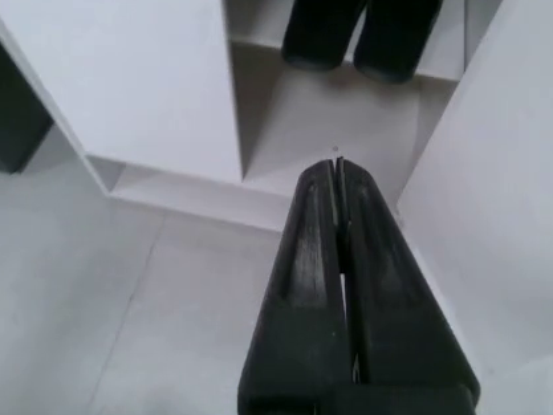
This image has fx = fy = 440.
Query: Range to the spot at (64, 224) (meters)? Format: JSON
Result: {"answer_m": 0.925}
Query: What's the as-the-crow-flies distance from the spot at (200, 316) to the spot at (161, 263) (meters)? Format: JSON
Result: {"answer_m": 0.139}
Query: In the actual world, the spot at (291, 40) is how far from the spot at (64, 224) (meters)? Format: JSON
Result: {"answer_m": 0.630}
